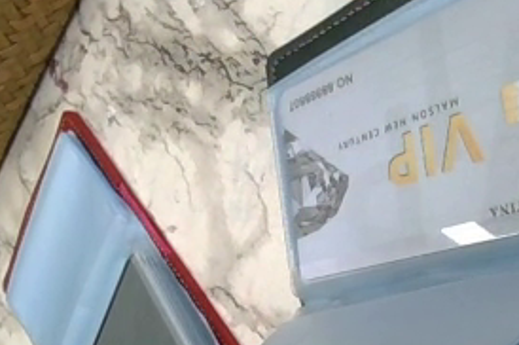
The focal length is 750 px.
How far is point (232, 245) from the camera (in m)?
0.248
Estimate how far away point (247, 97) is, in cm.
23.9
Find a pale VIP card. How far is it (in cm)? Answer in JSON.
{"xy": [436, 141], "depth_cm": 17.1}
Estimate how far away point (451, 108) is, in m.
0.168
